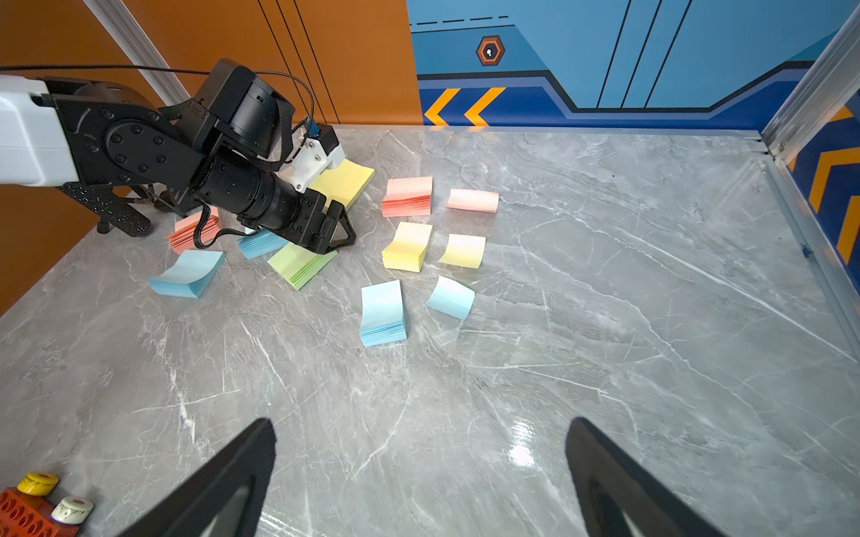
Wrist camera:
the curled yellow page at 464,252 distance (gripper tips) = 0.332 meters
